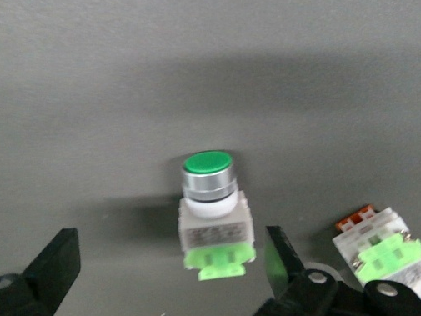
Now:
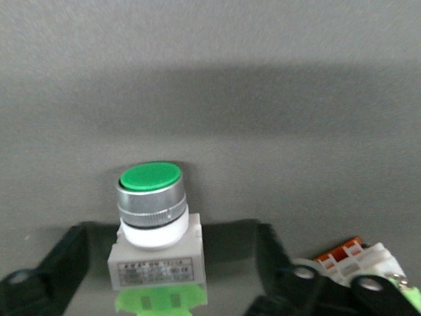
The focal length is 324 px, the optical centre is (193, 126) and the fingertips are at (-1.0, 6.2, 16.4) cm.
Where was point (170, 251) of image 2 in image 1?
[226, 219]
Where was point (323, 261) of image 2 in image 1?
[343, 225]
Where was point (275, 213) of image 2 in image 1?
[303, 187]
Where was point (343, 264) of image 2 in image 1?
[359, 226]
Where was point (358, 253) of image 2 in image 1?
[371, 216]
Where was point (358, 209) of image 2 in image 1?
[370, 182]
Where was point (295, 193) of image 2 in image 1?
[319, 171]
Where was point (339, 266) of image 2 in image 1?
[356, 227]
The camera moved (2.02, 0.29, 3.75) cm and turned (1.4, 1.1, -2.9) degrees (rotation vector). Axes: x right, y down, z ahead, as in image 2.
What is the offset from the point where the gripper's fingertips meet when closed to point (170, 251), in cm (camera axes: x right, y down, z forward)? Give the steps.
Same point in image 1: (226, 219)
Lens distortion: small
With the camera's turn undone = (226, 219) rotated by (-1.4, -1.1, 2.9) degrees = (215, 229)
Parallax in x = 215 − 170 = 45 px
Pixels from centre = 215 − 193 = 22 px
Depth = (focal length × move right − pixels from centre × move ahead) ÷ parallax = (324 × 2.02 − 22 × 3.75) ÷ 45 = (654.48 − 82.5) ÷ 45 = 571.98 ÷ 45 = 12.7 cm
Right of the camera = (x − centre x) × depth ÷ focal length = (170 − 193) × 12.7 ÷ 324 = -0.9 cm
Down from the camera = (y − centre y) × depth ÷ focal length = (251 − 126) × 12.7 ÷ 324 = 4.9 cm
Offset = (right, down, depth) − fingertips = (-0.9, 4.9, 12.7) − (-1.0, 6.2, 16.4) = (0.1, -1.3, -3.7) cm
Would the fingertips close on that exact spot? maybe
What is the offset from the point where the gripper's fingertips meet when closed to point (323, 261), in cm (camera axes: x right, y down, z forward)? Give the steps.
Same point in image 1: (343, 225)
Lens distortion: small
With the camera's turn undone = (343, 225) rotated by (-1.4, -1.1, 2.9) degrees = (331, 240)
Parallax in y = 240 − 261 = -21 px
Pixels from centre = 240 − 126 = 114 px
Depth = (focal length × move down − pixels from centre × move ahead) ÷ parallax = (324 × 0.29 − 114 × 3.75) ÷ (-21) = (93.96 − 427.5) ÷ (-21) = -333.54 ÷ (-21) = 15.9 cm
Right of the camera = (x − centre x) × depth ÷ focal length = (323 − 193) × 15.9 ÷ 324 = 6.4 cm
Down from the camera = (y − centre y) × depth ÷ focal length = (261 − 126) × 15.9 ÷ 324 = 6.6 cm
Offset = (right, down, depth) − fingertips = (6.4, 6.6, 15.9) − (-1.0, 6.2, 16.4) = (7.4, 0.4, -0.5) cm
Would the fingertips close on that exact spot? no
